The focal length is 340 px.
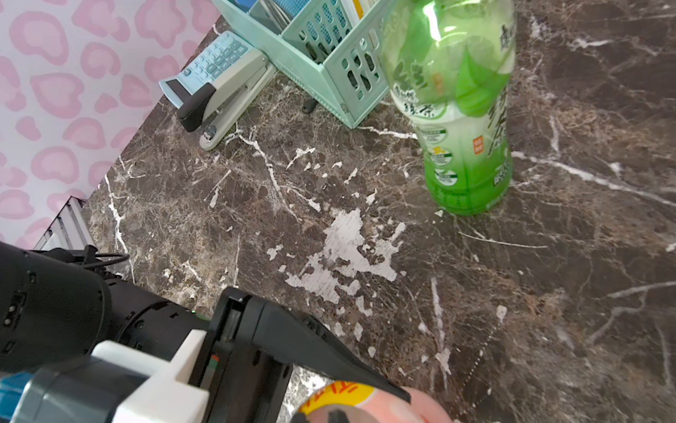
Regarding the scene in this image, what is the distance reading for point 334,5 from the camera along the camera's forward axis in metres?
0.40

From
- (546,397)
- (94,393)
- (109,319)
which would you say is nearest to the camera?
(94,393)

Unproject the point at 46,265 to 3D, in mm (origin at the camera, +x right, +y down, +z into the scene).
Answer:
(-145, 25, 158)

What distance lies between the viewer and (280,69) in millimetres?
497

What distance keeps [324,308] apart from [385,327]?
0.07m

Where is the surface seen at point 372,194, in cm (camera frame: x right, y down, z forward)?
(3.5, -1.6, 36.5)

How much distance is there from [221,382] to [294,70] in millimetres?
352

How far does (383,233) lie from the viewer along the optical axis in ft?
1.13

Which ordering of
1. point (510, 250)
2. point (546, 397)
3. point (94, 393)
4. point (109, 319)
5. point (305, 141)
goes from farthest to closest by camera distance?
point (305, 141), point (510, 250), point (546, 397), point (109, 319), point (94, 393)

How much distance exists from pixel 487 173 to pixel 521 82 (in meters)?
0.14

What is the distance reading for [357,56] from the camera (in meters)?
0.35

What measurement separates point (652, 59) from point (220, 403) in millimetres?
402

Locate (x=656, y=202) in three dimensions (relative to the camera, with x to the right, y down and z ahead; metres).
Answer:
(0.232, -0.005, 0.266)

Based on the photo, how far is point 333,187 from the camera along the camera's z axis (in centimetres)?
38.9

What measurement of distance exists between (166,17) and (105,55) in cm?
12.4

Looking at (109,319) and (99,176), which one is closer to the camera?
(109,319)

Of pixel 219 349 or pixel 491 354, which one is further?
pixel 491 354

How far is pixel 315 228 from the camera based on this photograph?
0.38 meters

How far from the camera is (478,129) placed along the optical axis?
0.22m

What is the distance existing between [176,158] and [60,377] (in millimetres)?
500

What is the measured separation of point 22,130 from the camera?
543mm

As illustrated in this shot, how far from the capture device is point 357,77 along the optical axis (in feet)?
1.20

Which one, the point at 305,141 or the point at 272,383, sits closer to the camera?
the point at 272,383
